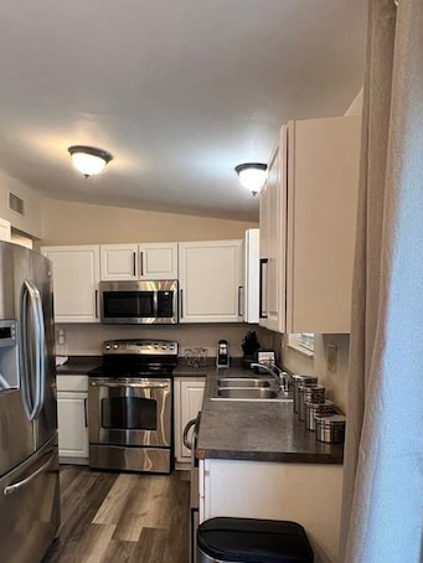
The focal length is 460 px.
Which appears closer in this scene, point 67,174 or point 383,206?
point 383,206

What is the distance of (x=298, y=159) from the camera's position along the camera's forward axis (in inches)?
69.5

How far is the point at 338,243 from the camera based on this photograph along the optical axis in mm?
1739

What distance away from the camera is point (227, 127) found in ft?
8.33

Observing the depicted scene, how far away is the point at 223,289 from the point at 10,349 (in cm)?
254

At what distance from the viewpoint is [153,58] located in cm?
192

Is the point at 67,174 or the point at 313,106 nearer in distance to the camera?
the point at 313,106

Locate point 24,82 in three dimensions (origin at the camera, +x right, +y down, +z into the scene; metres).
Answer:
(-0.87, -0.89, 2.16)

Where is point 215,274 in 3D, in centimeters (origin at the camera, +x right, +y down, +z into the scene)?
(1, -4, 436)

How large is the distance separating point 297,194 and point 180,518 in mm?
2351

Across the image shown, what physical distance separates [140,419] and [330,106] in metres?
2.78

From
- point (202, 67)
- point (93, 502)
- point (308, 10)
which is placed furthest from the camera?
point (93, 502)

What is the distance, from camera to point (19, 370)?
2.10m

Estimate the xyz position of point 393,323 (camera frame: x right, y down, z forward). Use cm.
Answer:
(43, 11, 118)

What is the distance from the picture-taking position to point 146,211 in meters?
4.76

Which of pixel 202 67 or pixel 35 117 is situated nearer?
pixel 202 67

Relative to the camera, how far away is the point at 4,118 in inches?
102

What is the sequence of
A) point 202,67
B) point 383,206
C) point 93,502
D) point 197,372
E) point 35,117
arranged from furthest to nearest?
point 197,372 → point 93,502 → point 35,117 → point 202,67 → point 383,206

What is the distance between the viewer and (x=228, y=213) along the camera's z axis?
4553 millimetres

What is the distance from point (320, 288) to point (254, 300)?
192 centimetres

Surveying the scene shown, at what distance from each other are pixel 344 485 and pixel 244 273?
2731 mm

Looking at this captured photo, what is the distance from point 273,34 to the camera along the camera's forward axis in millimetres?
1729

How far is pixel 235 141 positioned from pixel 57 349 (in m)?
3.00
